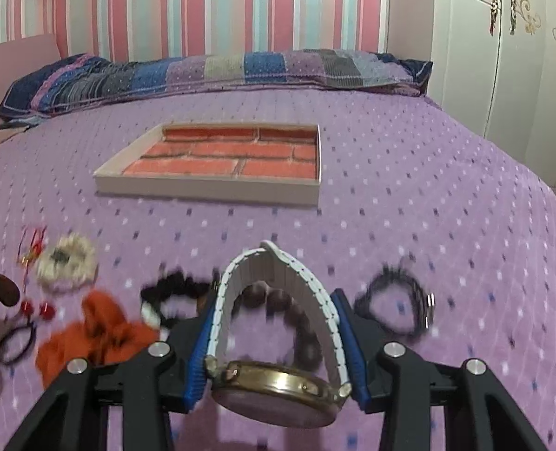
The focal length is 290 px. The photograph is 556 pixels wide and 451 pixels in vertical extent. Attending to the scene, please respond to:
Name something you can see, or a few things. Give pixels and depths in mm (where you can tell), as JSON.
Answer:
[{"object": "wristwatch", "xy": [278, 388], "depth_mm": 70}, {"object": "tray", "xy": [208, 189], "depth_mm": 353}, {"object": "purple bedspread", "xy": [413, 175], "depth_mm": 424}, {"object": "black bracelet", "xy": [395, 295]}]

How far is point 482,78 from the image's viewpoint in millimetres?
983

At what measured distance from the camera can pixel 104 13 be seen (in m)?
1.246

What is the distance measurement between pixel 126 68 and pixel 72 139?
81.7 cm

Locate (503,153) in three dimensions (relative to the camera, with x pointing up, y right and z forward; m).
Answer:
(0.182, 0.581, 0.553)

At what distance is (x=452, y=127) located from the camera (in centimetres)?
71.7

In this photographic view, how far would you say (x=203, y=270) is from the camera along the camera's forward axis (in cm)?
25.9

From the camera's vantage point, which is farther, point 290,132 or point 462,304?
point 290,132

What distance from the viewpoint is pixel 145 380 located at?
60 millimetres

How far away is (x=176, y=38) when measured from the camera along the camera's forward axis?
1.424m

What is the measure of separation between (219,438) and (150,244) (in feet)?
0.706

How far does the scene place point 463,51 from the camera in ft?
3.033

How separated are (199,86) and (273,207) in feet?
2.985

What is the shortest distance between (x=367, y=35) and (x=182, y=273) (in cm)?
181.2

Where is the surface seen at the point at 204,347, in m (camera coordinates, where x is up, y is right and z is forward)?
(-0.038, -0.023, 0.082)

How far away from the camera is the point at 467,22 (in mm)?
839

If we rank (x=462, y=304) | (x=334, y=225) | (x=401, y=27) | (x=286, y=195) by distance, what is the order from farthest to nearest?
(x=401, y=27) → (x=286, y=195) → (x=334, y=225) → (x=462, y=304)

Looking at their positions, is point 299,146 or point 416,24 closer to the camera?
point 299,146
